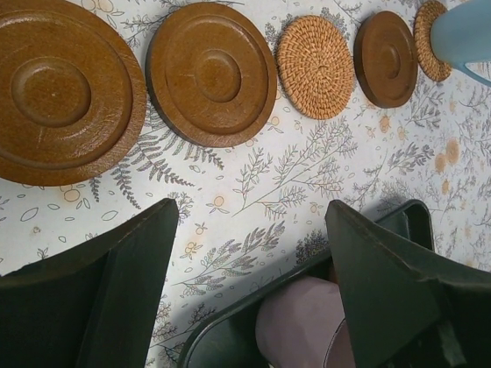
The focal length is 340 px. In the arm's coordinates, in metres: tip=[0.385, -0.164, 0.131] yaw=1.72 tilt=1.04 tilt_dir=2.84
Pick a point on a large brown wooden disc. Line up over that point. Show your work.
Large brown wooden disc: at (60, 87)
Going straight down, the gripper lands at: (154, 190)
Offset right in the picture ≈ -0.060 m
Offset up in the picture ≈ 0.065 m
Picture right, in the arm's axes = (cos(yaw), sin(yaw)) = (cos(1.72), sin(1.72)) = (-0.149, 0.989)
Picture up, in the arm's axes = (-sin(yaw), cos(yaw)) = (-0.989, -0.149)
Move = offset right * picture right + offset up * picture up = -0.060 * (-0.149, 0.989) + 0.065 * (-0.989, -0.149) = (-0.055, -0.069) m
Target = tip + move = (0.385, -0.164) + (-0.055, -0.069) = (0.330, -0.233) m
Length of the move = sqrt((-0.055)^2 + (-0.069)^2) = 0.088 m
Already lined up (within 0.02 m)? 0.088 >= 0.02, so no
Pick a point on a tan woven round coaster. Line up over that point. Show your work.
Tan woven round coaster: at (314, 59)
Going straight down, the gripper lands at: (154, 190)
Offset right in the picture ≈ 0.149 m
Offset up in the picture ≈ 0.118 m
Picture right, in the arm's axes = (cos(yaw), sin(yaw)) = (cos(1.72), sin(1.72)) = (-0.149, 0.989)
Picture up, in the arm's axes = (-sin(yaw), cos(yaw)) = (-0.989, -0.149)
Move = offset right * picture right + offset up * picture up = 0.149 * (-0.149, 0.989) + 0.118 * (-0.989, -0.149) = (-0.139, 0.130) m
Target = tip + move = (0.385, -0.164) + (-0.139, 0.130) = (0.246, -0.034) m
Length of the move = sqrt((-0.139)^2 + 0.130^2) = 0.190 m
Already lined up (within 0.02 m)? 0.190 >= 0.02, so no
